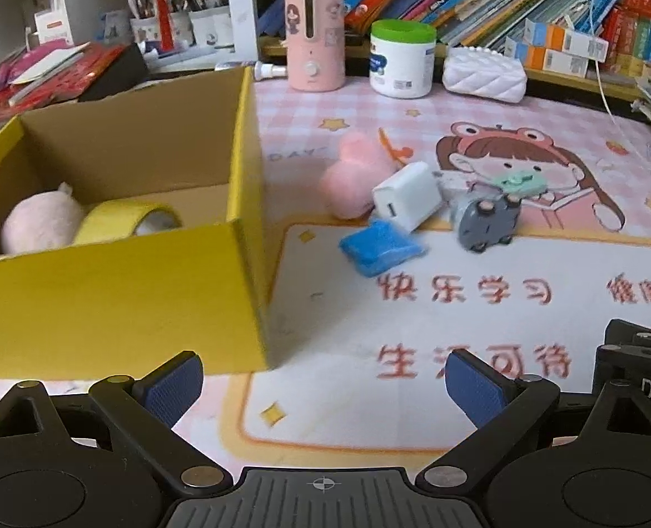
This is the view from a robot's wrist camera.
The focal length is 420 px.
**Question:** Checking: how far is pixel x=427, y=147 from my camera right now?
**Answer:** 0.438 m

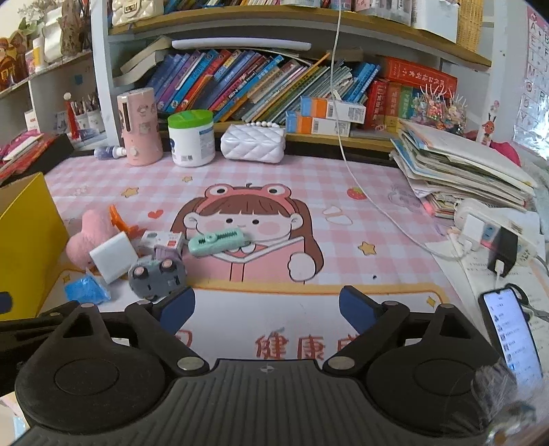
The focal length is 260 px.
**Question:** Checking: how far is pixel x=197, y=251 from my camera right now?
**Answer:** 0.294 m

